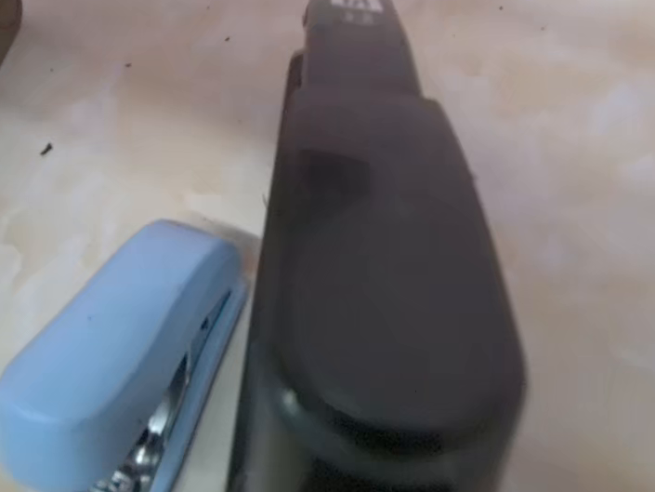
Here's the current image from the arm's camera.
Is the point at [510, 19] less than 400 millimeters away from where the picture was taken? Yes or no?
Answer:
Yes.
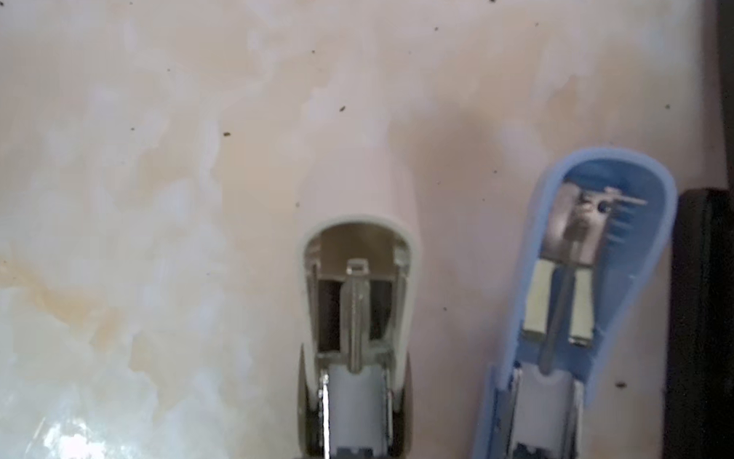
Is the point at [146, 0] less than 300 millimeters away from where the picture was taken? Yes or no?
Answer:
Yes.
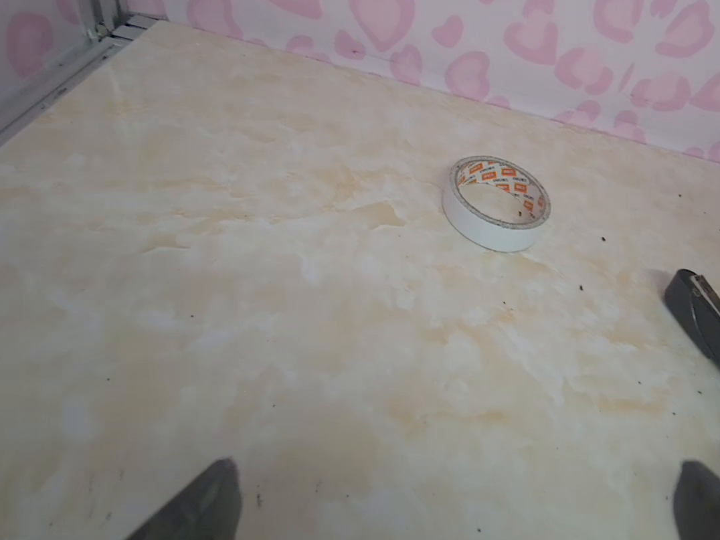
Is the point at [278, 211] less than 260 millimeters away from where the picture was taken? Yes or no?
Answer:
No.
